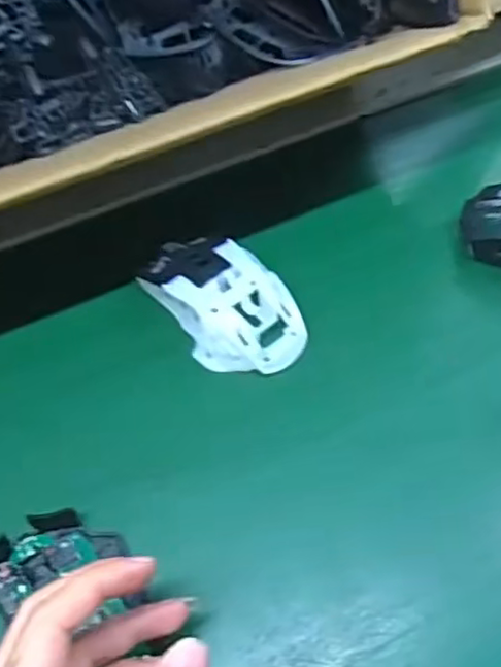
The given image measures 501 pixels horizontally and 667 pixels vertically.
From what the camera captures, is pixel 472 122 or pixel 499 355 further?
pixel 472 122

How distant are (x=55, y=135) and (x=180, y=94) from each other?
0.083 metres

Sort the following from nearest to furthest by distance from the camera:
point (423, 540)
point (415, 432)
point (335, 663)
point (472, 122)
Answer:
point (335, 663), point (423, 540), point (415, 432), point (472, 122)

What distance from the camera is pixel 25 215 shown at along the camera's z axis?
481 mm

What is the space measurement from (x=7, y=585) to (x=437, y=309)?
0.935 ft

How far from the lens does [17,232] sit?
0.486 m

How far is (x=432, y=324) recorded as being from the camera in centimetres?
40.6

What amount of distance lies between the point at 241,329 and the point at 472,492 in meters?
0.155

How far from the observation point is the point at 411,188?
48.4cm

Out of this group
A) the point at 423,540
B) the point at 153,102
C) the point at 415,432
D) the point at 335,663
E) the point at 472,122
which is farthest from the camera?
the point at 472,122

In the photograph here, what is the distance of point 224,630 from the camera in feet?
1.058

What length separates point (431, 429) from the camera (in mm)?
370

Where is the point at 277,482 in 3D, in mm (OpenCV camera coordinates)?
(15, 83, 366)

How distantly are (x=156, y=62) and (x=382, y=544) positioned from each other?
1.032 ft

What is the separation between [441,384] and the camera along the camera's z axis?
385 millimetres

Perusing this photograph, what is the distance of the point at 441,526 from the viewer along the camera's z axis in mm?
338

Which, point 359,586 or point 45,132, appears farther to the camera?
point 45,132

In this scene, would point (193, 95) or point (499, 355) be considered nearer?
point (499, 355)

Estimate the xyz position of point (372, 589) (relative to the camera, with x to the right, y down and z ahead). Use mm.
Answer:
(61, 128, 324)

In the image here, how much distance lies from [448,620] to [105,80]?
0.353 meters

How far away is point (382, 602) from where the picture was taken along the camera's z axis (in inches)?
12.58

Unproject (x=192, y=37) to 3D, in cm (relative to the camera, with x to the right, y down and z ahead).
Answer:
(-3.6, -18.7, 44.2)

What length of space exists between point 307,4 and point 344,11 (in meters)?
0.030
